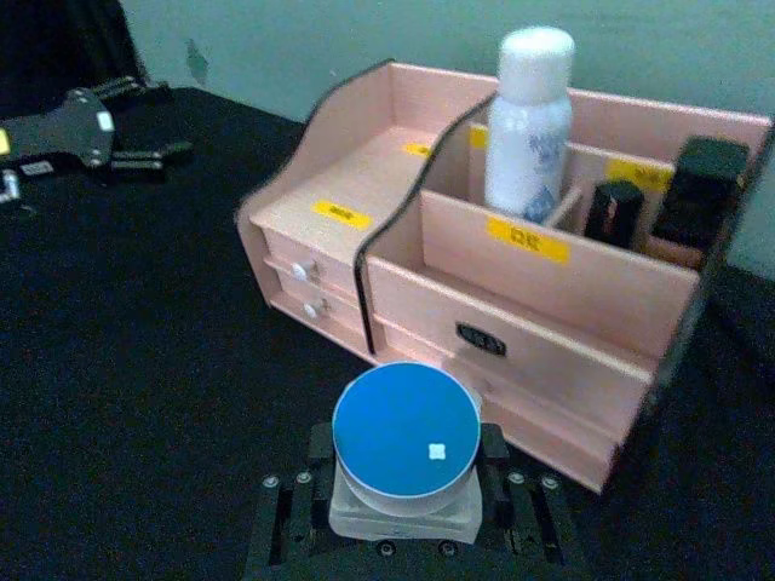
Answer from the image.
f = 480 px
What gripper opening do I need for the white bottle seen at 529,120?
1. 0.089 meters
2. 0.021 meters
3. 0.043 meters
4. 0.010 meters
3.
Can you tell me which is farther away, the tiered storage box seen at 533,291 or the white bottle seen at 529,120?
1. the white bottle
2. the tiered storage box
2.
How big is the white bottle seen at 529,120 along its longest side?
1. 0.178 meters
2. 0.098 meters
2.
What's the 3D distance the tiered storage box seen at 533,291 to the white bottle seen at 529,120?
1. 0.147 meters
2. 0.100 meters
2.
